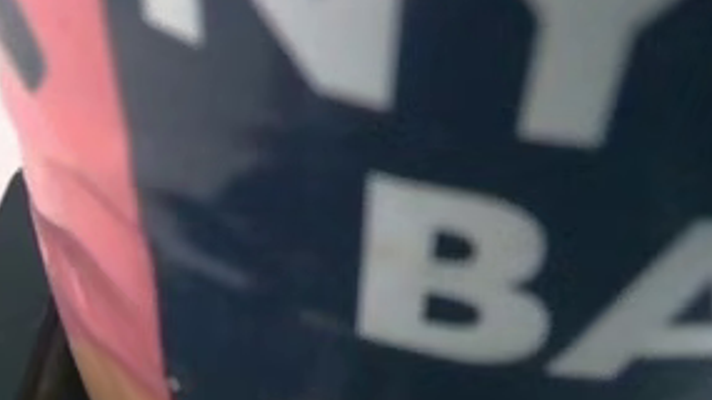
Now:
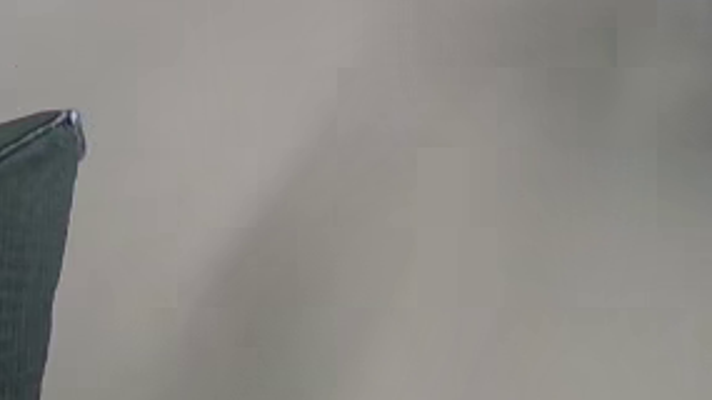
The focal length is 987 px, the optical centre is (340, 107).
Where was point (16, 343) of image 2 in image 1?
on the gripper
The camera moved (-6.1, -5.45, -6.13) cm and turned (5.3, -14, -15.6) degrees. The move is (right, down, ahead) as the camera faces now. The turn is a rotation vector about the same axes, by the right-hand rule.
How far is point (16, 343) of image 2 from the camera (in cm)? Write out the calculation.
Match in image 1: it moves with the camera, so can't triangulate
Estimated depth ≈ 8.0 cm
